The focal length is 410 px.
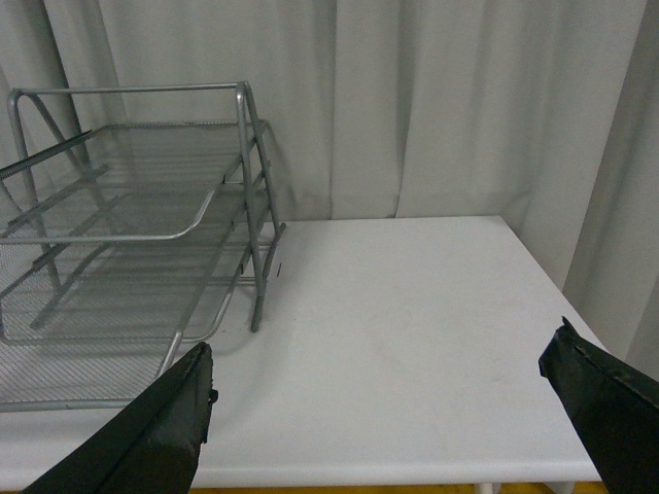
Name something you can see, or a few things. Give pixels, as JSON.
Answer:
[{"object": "rack", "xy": [135, 237]}]

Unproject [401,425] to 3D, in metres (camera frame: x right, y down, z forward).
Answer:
(0.068, 0.165, 0.388)

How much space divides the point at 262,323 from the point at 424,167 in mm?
384

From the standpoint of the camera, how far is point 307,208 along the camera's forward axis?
751 mm

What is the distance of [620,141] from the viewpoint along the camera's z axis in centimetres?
64.7

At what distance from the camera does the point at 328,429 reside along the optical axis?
38.7 cm

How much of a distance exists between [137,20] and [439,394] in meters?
0.627

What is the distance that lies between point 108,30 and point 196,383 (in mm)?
658

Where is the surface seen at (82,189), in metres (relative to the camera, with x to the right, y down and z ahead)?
(-0.327, -0.082, 0.538)

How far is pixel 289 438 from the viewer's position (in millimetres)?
379

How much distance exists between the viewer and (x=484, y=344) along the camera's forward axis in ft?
1.574

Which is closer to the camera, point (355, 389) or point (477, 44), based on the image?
point (355, 389)

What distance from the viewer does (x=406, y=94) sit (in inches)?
25.06

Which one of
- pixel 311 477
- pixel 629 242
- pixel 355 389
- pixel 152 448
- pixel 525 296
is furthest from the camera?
pixel 629 242

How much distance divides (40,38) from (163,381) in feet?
2.344

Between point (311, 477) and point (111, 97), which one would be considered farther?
point (111, 97)

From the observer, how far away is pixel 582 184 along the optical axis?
659mm

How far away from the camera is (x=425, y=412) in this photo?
40.0cm
